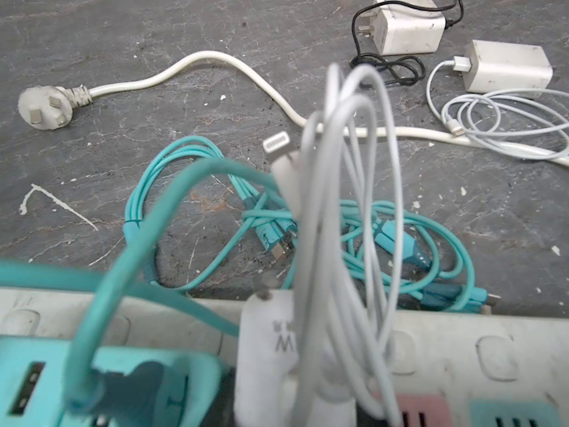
Prompt: In 'the white power strip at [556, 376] is ___ the camera than the white adapter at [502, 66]', which phrase, closer to or farther from, would make the sentence right?
Response: Closer to.

Prompt: Hit the white power strip sideways toward the nearest side edge of the frame. Which way is that, left or right?
Response: Right.

Prompt: Which direction, left or right, would a camera pan that heads toward the white power strip?
Response: Right.

Prompt: If the white power strip were moved to exactly where the white adapter is, would it look bigger in the photo?
Response: No.

